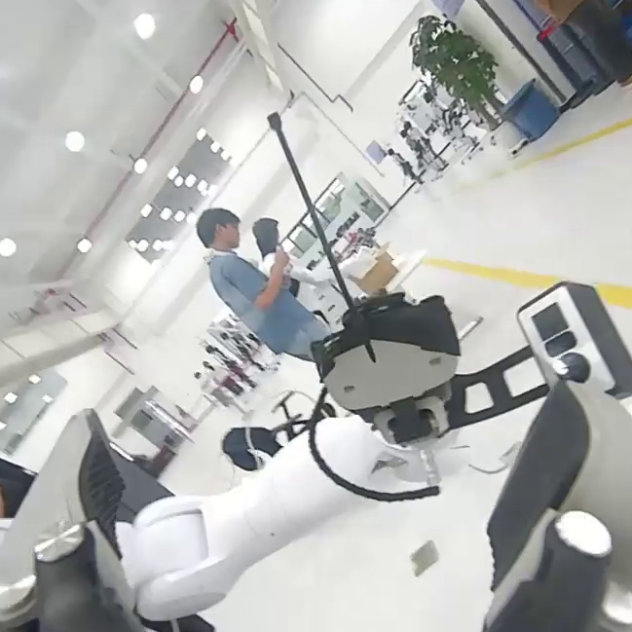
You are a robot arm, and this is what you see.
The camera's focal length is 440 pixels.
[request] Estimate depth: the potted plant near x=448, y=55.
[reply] Its depth is about 4.59 m.
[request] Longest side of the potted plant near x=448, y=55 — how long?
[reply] Looks like 1.11 m.
